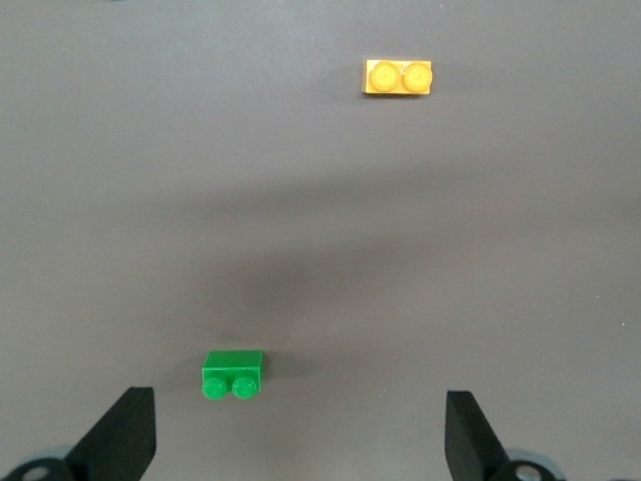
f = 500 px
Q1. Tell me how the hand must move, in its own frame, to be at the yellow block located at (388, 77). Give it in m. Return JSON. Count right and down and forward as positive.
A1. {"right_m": 0.060, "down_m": -0.162, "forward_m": 0.309}

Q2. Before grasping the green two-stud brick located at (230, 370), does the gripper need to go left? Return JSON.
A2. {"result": true}

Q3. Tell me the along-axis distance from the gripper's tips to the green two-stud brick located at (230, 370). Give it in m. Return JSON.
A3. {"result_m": 0.368}

